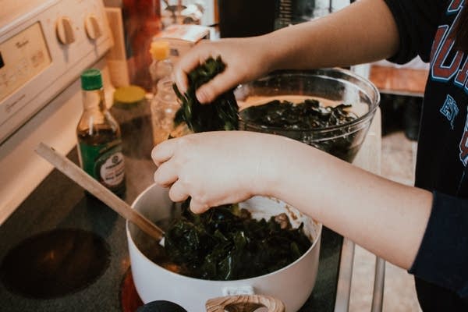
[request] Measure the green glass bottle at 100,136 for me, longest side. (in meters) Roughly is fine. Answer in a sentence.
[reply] That's around 0.2 m.
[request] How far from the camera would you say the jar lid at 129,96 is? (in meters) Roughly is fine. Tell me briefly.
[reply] 1.4 m, roughly.
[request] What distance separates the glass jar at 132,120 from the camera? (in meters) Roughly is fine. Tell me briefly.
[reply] Somewhere near 1.3 m.
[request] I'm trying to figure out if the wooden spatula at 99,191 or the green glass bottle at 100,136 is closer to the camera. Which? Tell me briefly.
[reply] The wooden spatula.
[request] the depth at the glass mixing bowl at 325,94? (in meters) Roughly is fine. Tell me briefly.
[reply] Roughly 1.3 m.
